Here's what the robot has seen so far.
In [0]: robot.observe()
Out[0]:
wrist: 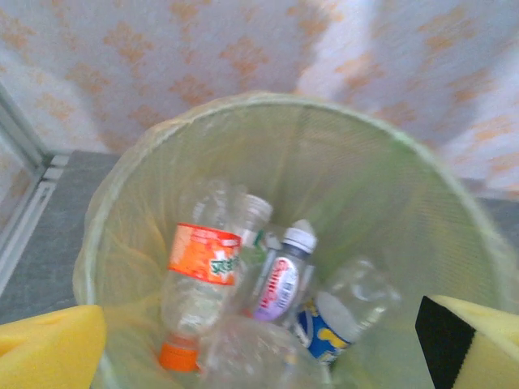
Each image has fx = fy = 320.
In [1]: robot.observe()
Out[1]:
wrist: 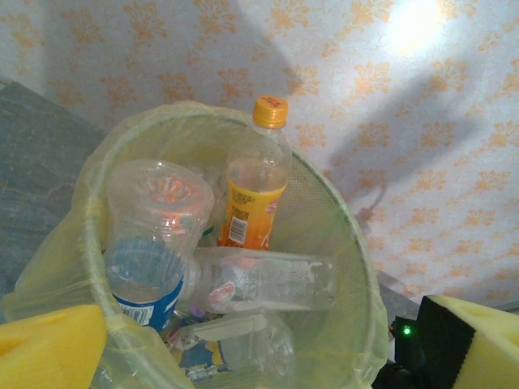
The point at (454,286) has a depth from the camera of 76.2 cm.
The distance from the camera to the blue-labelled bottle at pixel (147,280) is 19.5 cm.
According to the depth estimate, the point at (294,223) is 39.5 cm from the camera.
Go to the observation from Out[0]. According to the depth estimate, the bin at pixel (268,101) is 26.6 cm from the camera.
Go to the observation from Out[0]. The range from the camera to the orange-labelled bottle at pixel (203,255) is 24.7 cm.
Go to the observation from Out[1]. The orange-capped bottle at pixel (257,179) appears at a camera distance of 30.5 cm.
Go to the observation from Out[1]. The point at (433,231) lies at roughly 63.2 cm from the camera.
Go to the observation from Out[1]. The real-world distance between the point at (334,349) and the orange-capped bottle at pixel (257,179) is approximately 16.5 cm.
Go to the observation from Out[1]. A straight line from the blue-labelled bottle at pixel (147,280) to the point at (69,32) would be 42.1 cm long.
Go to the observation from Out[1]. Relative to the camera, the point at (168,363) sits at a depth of 17.9 cm.
